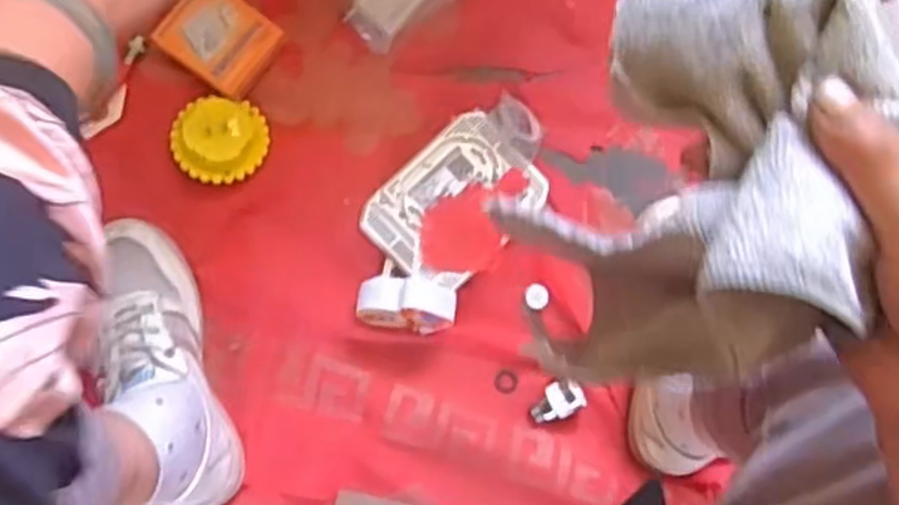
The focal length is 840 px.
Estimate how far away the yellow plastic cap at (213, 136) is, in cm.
68.3
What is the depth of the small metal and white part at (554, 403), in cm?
73.2
